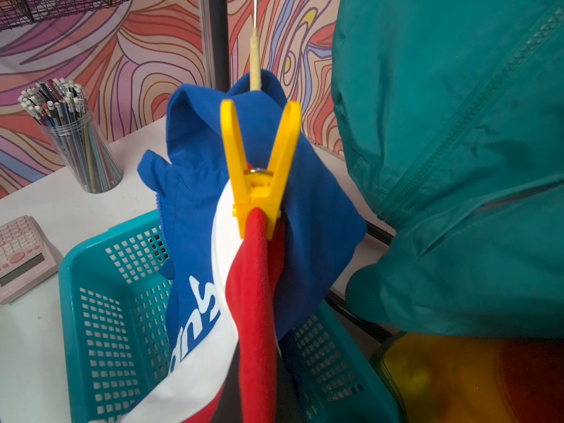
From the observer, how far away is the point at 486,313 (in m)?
0.124

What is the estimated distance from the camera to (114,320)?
292mm

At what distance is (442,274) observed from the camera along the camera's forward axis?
12.9 centimetres

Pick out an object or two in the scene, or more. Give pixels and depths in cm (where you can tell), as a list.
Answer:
- yellow clothespin [259, 171]
- pink calculator [17, 256]: 34.3 cm

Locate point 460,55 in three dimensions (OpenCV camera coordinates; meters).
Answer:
(0.123, -0.101, 0.181)

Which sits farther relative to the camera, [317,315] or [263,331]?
[317,315]

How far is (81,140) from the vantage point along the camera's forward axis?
0.375m

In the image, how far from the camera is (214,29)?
29.2cm

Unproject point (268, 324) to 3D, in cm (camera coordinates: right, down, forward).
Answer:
(-0.4, 3.0, 6.7)

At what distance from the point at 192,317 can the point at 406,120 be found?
0.775ft

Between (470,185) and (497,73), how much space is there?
69 mm

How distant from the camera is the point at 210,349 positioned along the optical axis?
0.121 metres

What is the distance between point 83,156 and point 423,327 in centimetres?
53.3

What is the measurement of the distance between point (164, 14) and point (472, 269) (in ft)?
2.448

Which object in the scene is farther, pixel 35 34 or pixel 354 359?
pixel 35 34

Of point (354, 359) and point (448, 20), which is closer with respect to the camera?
point (448, 20)

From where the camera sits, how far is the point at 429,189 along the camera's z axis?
223 millimetres

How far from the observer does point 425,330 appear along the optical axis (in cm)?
15.6
